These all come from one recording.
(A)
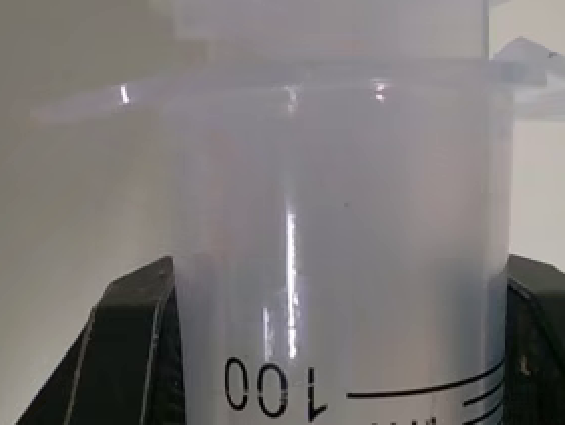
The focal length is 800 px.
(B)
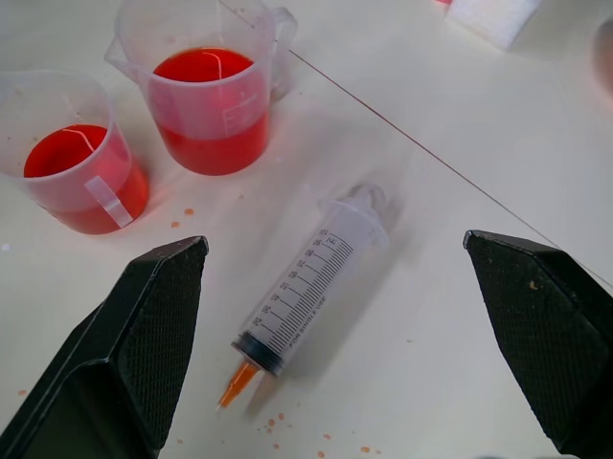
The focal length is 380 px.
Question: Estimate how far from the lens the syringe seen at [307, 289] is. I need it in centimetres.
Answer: around 24.4 cm

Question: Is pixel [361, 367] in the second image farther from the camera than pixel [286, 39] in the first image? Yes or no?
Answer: yes

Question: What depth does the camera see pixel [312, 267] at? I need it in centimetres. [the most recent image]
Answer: around 25.1 cm

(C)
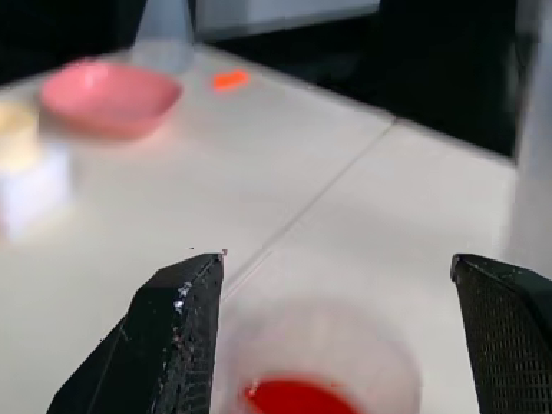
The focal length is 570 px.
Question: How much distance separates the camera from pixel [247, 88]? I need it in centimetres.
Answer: around 79.7 cm

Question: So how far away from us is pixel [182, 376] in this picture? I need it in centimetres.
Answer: around 7.0 cm

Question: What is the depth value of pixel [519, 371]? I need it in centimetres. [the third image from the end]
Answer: around 7.9 cm

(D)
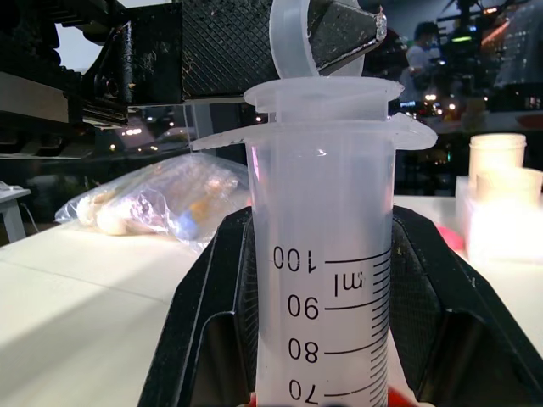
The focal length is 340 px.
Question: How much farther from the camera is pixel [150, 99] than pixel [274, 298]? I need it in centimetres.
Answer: around 2.1 cm

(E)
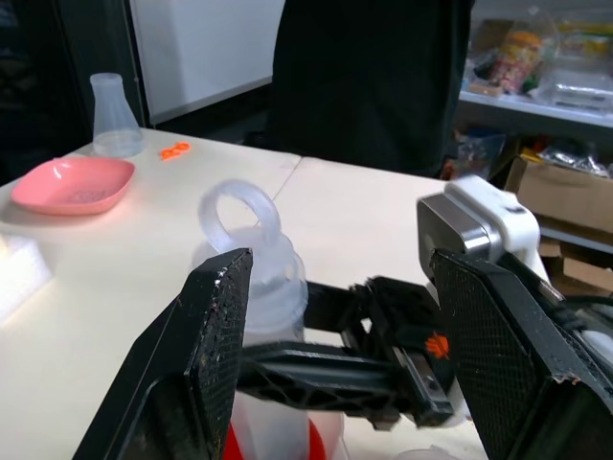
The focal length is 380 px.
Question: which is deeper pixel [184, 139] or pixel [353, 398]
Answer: pixel [184, 139]

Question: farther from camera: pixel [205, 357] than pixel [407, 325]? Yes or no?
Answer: no

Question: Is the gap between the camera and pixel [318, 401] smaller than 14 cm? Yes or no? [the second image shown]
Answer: no

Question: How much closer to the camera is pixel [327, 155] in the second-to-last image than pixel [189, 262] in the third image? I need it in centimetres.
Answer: 2.3 cm

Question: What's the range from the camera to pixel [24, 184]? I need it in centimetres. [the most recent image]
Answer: around 51.5 cm

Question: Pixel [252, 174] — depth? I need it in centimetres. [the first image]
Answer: around 7.4 cm

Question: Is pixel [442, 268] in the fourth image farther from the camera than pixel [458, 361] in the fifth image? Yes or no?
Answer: no

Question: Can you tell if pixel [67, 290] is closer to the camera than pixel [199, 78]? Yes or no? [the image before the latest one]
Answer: no

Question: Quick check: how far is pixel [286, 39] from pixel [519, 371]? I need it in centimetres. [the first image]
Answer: around 3.9 cm

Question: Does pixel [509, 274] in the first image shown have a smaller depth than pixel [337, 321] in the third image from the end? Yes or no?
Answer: yes

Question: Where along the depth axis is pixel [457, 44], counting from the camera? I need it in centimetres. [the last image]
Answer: around 69.7 cm

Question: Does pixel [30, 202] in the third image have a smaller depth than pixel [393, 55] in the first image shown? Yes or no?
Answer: no

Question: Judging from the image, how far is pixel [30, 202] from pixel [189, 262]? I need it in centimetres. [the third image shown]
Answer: around 41.5 cm

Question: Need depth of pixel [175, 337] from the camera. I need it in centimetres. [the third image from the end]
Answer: around 6.9 cm

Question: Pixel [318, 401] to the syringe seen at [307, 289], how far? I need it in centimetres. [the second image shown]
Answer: around 7.4 cm

